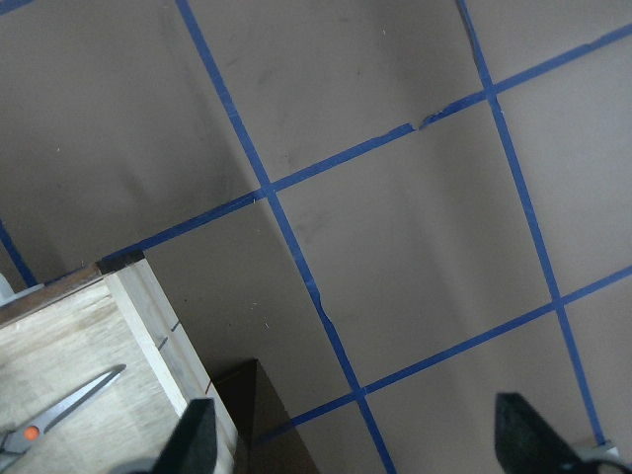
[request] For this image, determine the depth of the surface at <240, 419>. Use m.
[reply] 0.378
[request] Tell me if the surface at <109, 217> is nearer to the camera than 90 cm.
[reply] Yep
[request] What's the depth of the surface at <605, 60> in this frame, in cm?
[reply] 45.6
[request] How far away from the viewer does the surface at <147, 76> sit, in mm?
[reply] 416
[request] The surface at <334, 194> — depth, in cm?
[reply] 45.3
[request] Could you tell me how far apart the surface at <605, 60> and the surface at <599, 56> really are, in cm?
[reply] 0.8
